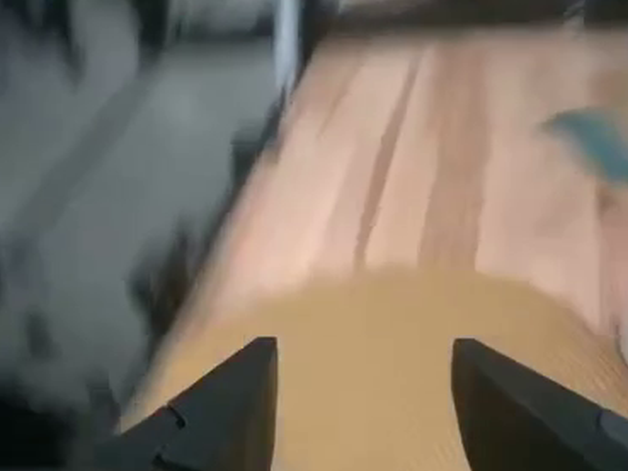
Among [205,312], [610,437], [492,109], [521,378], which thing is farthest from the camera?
[492,109]

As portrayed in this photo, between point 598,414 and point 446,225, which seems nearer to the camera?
point 598,414

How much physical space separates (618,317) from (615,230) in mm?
85

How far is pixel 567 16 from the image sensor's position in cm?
65.4

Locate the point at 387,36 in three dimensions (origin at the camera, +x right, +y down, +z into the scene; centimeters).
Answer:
(9.4, -25.4, 72.1)

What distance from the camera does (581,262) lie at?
0.418 metres

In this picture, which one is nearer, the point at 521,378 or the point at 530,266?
the point at 521,378

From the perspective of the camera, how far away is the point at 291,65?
69.7 cm

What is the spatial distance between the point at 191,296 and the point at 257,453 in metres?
0.420

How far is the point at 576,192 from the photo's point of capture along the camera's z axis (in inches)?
18.47

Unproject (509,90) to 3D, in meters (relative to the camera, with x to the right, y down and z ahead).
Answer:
(0.208, -0.153, 0.595)

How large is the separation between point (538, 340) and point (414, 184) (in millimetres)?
202

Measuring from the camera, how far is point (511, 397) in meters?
0.078

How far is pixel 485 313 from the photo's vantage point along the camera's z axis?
0.406 m

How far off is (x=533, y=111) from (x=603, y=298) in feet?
0.793

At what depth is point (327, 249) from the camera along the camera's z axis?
0.497 metres

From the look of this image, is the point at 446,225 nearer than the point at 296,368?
No

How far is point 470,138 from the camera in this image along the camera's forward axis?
0.557m

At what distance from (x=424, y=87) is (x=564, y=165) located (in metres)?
0.205

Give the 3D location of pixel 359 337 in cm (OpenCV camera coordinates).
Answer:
(3.5, 7.8, 41.7)

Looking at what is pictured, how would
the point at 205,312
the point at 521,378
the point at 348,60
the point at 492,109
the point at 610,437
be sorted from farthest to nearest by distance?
the point at 348,60 → the point at 492,109 → the point at 205,312 → the point at 521,378 → the point at 610,437

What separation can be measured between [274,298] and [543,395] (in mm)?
398

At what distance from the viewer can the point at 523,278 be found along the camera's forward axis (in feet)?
1.382
